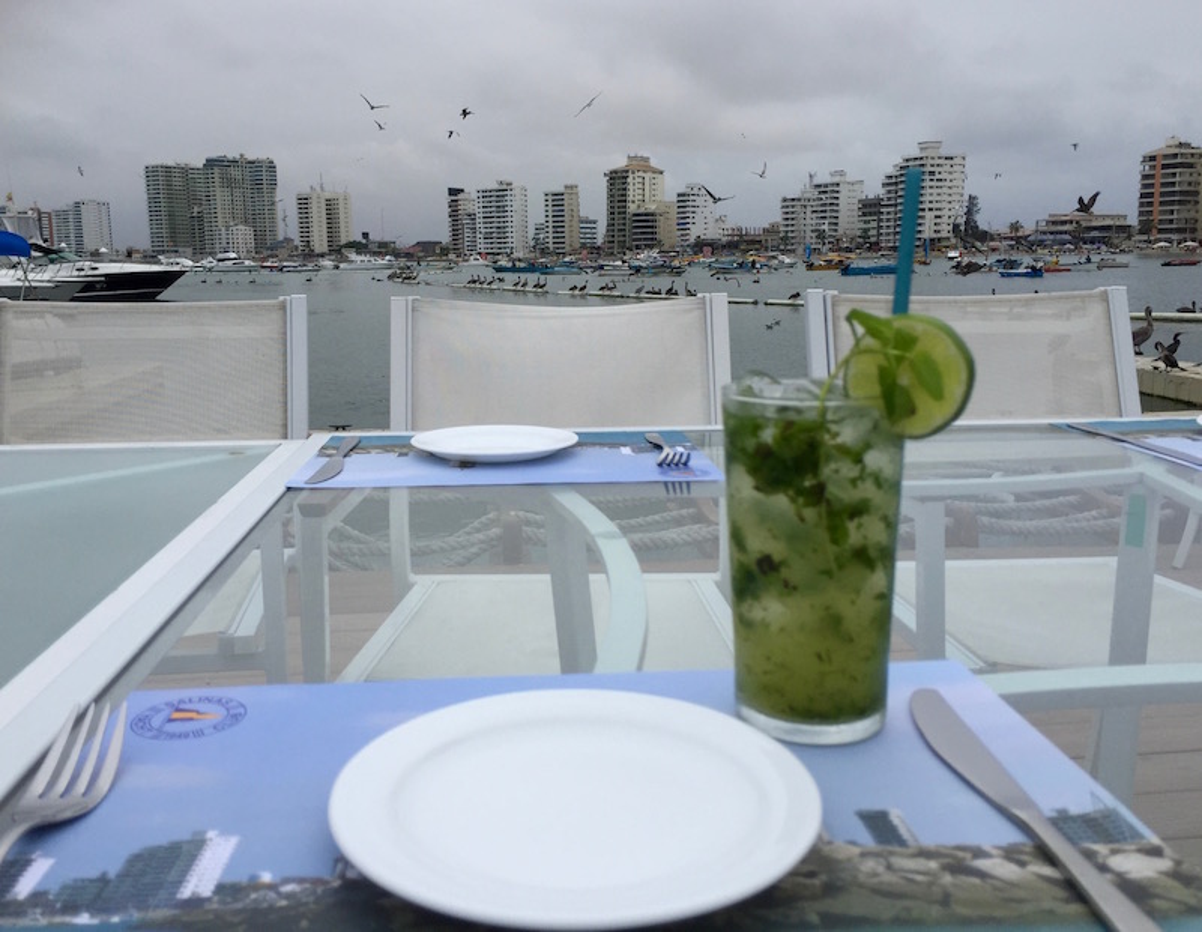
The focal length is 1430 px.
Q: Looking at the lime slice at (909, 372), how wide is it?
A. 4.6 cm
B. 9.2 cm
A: A.
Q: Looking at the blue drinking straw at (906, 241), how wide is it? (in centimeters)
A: 0.7 cm
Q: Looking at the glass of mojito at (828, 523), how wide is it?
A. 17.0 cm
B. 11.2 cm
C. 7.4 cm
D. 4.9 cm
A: C.
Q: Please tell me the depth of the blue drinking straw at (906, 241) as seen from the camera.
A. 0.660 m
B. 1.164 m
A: A.
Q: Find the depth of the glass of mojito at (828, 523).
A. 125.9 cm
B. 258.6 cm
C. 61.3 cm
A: C.
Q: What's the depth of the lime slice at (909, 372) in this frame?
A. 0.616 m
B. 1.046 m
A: A.
